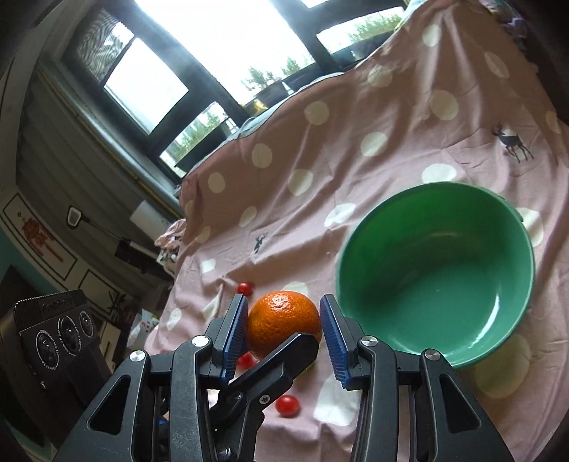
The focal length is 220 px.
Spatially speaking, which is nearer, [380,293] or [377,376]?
[377,376]

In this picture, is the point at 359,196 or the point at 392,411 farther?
the point at 359,196

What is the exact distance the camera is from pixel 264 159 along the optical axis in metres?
0.593

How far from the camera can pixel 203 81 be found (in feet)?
2.922

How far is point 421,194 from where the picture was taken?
220mm

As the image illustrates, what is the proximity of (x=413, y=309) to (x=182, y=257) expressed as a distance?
0.716 meters

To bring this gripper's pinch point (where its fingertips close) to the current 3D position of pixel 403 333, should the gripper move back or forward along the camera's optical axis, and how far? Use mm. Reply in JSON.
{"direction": "forward", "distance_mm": 74}

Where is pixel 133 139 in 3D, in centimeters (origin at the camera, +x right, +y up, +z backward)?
(-103.4, 71.9, -112.7)

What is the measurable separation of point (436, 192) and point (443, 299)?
0.406 ft

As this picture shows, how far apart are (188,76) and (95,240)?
5.342ft

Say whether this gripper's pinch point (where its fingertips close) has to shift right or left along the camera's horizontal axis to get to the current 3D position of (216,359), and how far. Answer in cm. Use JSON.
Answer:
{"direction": "left", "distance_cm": 2.6}

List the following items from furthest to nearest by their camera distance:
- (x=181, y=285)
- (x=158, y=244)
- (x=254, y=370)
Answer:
(x=158, y=244) → (x=181, y=285) → (x=254, y=370)

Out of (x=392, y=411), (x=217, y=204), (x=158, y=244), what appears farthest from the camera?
(x=158, y=244)

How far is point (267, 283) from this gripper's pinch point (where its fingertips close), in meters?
0.282

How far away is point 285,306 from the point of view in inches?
4.63

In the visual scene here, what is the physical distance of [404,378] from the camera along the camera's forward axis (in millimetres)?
63

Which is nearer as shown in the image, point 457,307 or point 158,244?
point 457,307

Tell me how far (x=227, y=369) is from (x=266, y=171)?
58.8cm

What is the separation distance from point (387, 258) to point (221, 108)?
1.287 metres

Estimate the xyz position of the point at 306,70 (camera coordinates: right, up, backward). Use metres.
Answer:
(0.122, 0.954, -0.922)

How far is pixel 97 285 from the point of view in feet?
5.528

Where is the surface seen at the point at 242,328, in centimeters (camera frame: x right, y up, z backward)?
(-2.1, -4.2, -10.2)

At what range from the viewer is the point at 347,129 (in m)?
0.463

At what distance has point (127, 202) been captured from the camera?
123.3 cm

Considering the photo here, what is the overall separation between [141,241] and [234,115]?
111.7 centimetres

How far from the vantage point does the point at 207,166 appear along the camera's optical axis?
2.210 feet

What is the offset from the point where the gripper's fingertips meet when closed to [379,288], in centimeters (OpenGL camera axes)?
(11.8, -1.9, -12.3)
